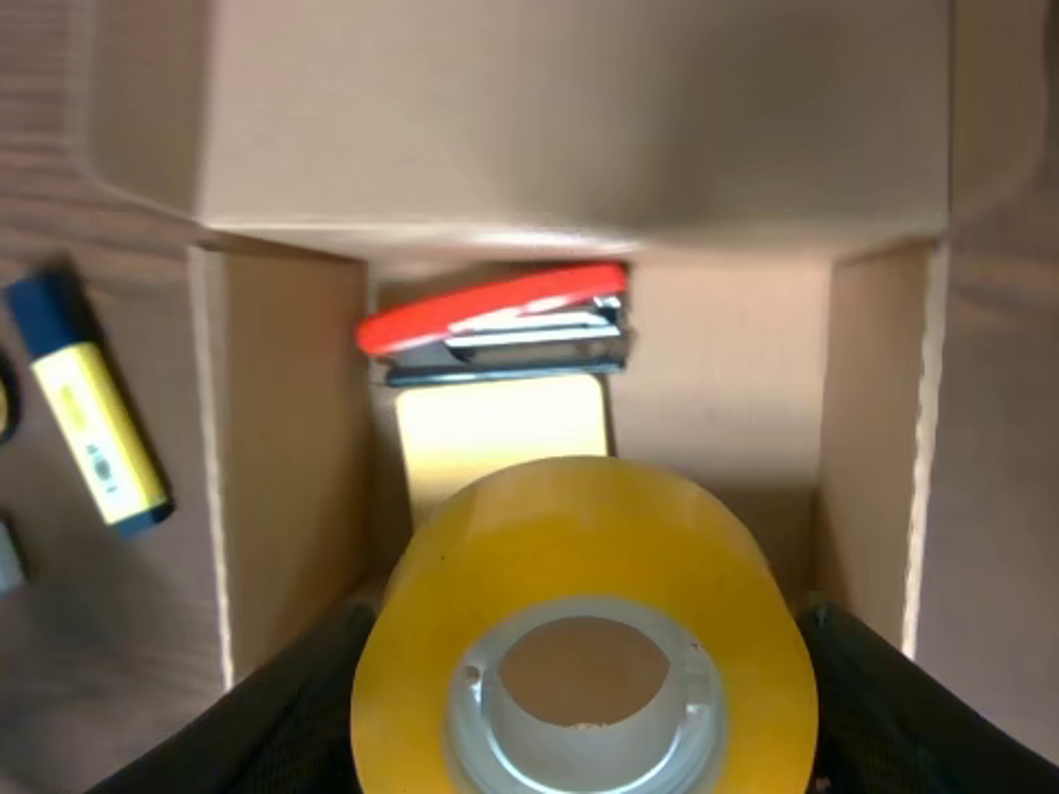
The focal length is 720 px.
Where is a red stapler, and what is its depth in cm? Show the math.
Location: (528, 327)
Edge pixels: (357, 336), (624, 316)
Size in the image = sqrt((624 - 357)^2 + (336 - 316)^2) = 268 px
Actual size: about 10.0 cm
Depth = focal length * actual size / size in the image = 720 * 10.0 / 268 = 26.9 cm
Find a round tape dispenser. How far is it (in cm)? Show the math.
Location: (587, 662)
Edge pixels: (376, 626), (795, 626)
Size in the image = 795 - 376 = 419 px
Actual size: about 4.3 cm
Depth = focal length * actual size / size in the image = 720 * 4.3 / 419 = 7.4 cm
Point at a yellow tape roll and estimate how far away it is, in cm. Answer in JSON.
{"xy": [576, 528], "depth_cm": 7.5}
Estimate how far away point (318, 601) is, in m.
0.255
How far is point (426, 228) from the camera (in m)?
0.187
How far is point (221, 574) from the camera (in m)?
0.204
